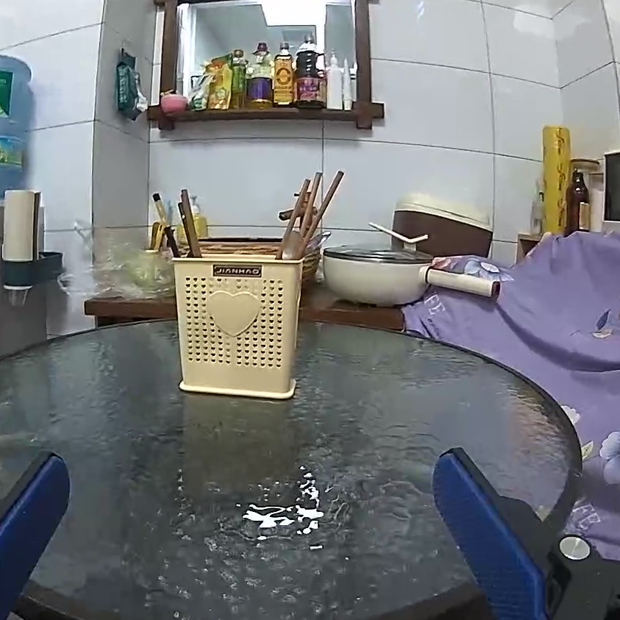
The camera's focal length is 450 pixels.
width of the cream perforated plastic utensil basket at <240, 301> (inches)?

5 inches

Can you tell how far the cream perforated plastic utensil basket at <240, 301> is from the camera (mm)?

489 millimeters

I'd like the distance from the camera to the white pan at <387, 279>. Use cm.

101 centimeters

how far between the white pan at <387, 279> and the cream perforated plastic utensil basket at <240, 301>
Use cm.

61 centimeters

